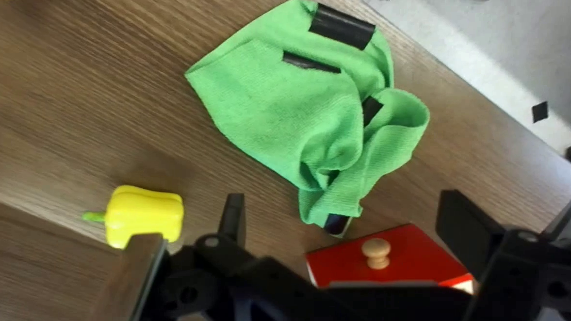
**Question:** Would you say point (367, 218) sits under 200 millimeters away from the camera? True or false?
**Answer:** false

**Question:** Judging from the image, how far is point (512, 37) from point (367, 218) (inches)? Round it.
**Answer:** About 41 inches apart.

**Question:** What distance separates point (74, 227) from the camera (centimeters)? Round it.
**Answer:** Roughly 31 centimeters from the viewpoint.

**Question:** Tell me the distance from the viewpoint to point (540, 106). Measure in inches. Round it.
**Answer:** It's 46 inches away.

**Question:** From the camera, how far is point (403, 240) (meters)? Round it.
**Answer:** Close to 0.34 meters.

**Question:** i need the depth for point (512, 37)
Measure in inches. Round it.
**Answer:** Point (512, 37) sits about 43 inches away.

